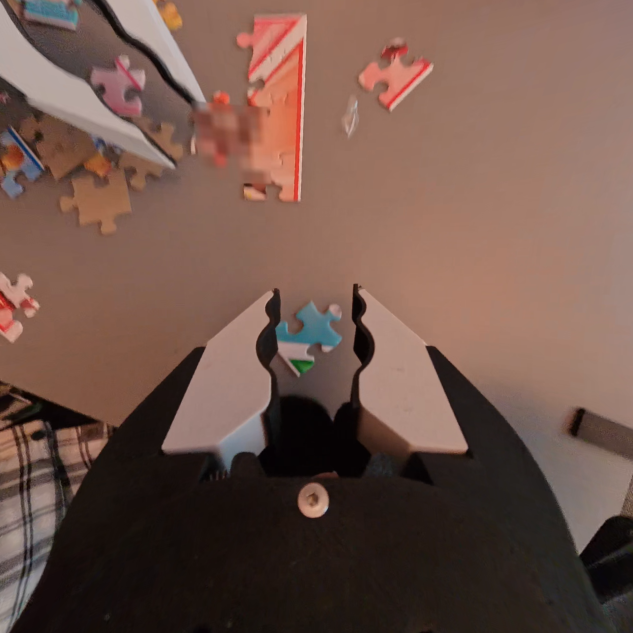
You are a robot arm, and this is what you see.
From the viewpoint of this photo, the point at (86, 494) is 5.3 centimetres away.
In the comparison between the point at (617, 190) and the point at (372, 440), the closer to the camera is the point at (372, 440).
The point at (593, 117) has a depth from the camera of 17.2 centimetres.
